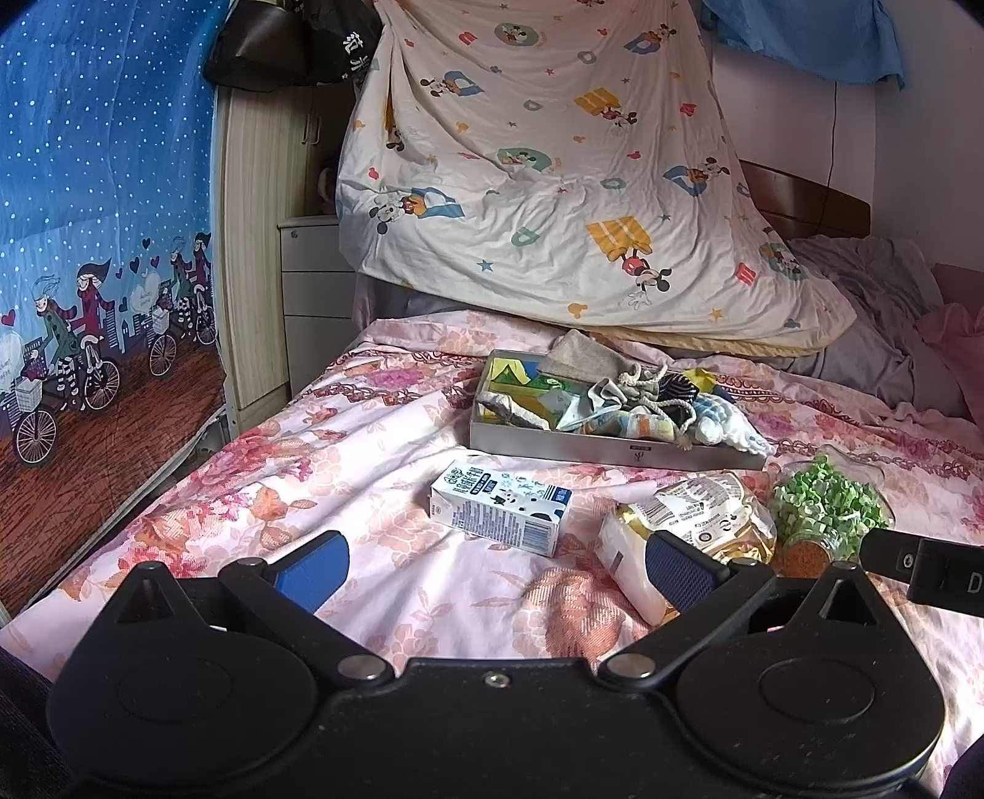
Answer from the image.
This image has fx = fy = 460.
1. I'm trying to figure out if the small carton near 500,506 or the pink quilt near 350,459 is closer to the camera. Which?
Of the two, the small carton near 500,506 and the pink quilt near 350,459, the one nearest the camera is the small carton.
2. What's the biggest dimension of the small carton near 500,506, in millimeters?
Along its longest axis, the small carton near 500,506 measures 111 millimetres.
